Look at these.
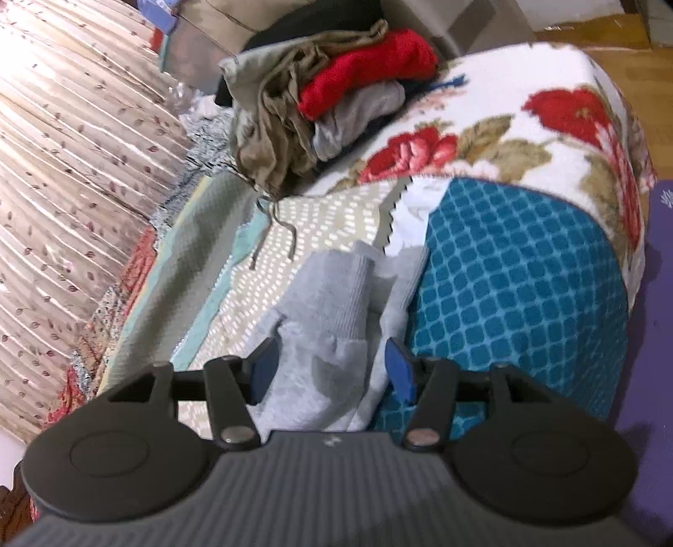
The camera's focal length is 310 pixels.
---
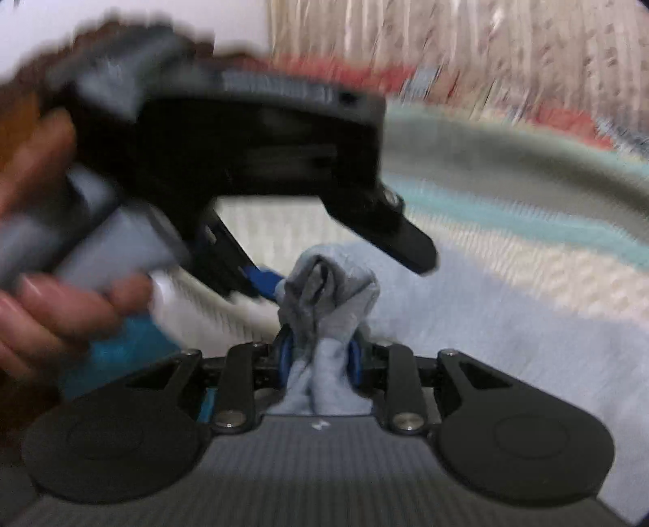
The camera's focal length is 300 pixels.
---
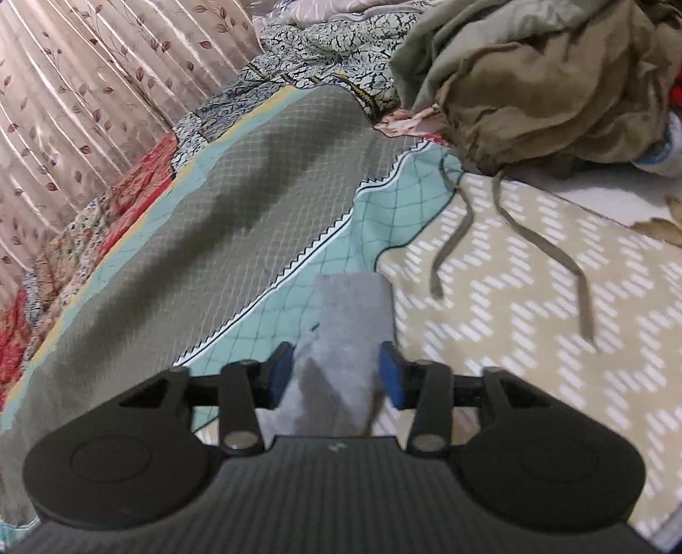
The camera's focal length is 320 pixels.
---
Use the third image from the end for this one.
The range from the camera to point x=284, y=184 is 42.5 centimeters.
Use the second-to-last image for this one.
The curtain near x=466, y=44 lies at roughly 84.9 centimeters from the camera.
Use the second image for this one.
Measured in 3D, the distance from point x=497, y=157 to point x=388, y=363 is 51.6 centimeters.
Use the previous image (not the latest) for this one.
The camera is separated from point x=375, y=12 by 93.1 centimeters.
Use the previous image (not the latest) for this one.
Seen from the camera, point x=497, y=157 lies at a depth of 45.5 centimeters.
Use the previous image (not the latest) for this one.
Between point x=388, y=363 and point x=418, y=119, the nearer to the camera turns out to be point x=388, y=363.
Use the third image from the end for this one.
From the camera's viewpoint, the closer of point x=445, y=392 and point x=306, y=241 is point x=445, y=392.
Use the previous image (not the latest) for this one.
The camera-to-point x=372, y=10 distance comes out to 93.1 centimeters.
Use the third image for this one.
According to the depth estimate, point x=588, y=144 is 15.3 centimeters from the camera.
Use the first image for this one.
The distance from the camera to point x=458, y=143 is 23.7 centimeters.
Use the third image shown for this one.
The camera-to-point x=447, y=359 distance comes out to 16.0 centimeters.
